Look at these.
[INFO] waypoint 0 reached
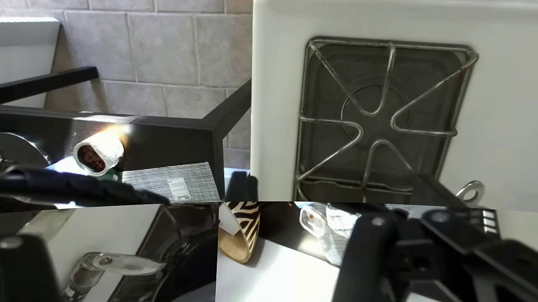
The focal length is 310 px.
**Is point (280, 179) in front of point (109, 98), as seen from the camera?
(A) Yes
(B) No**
A

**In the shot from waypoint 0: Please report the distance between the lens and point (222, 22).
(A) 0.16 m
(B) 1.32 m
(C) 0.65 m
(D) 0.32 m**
B

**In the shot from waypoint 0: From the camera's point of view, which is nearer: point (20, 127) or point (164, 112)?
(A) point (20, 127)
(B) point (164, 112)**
A

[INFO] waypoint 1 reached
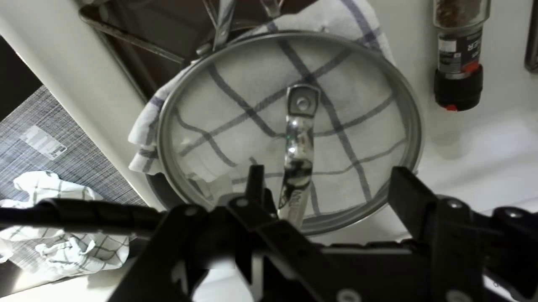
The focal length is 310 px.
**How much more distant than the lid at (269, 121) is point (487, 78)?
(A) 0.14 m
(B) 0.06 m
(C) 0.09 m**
A

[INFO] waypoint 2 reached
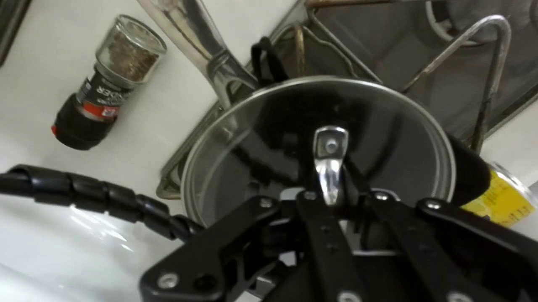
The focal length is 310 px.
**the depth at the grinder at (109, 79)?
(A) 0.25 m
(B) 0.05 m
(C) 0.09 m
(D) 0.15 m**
A

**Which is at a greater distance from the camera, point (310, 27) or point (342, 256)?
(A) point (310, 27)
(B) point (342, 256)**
A

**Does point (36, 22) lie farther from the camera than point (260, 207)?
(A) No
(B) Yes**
B

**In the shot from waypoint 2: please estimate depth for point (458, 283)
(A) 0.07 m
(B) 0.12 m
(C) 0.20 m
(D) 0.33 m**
A

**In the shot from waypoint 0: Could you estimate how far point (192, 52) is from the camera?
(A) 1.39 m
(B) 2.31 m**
A

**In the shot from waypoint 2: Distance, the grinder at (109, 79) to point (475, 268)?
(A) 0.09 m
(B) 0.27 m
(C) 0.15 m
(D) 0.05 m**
B

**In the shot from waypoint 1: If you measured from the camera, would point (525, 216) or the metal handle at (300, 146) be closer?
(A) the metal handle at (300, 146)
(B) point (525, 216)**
B

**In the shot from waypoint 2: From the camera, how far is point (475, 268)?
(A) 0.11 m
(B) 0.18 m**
A

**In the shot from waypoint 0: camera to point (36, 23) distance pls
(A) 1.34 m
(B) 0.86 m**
A

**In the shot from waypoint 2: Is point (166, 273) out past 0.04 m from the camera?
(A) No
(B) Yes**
B

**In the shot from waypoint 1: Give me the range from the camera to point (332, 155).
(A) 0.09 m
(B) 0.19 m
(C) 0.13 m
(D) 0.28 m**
B

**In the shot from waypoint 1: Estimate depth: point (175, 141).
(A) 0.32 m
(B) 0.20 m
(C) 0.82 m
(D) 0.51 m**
B

